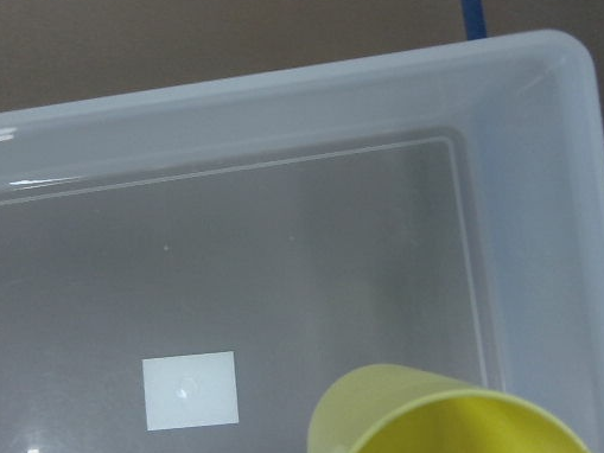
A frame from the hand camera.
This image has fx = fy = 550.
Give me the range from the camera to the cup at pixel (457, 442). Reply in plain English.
In camera coordinates, the cup at pixel (457, 442) has a depth of 216 mm.
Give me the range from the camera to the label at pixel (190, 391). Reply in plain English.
In camera coordinates, the label at pixel (190, 391) has a depth of 266 mm.
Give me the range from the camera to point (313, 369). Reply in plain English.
In camera coordinates, point (313, 369) has a depth of 268 mm.
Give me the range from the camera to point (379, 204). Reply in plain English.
In camera coordinates, point (379, 204) has a depth of 269 mm.
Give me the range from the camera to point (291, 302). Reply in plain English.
In camera coordinates, point (291, 302) has a depth of 268 mm.
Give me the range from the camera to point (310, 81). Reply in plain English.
In camera coordinates, point (310, 81) has a depth of 177 mm.
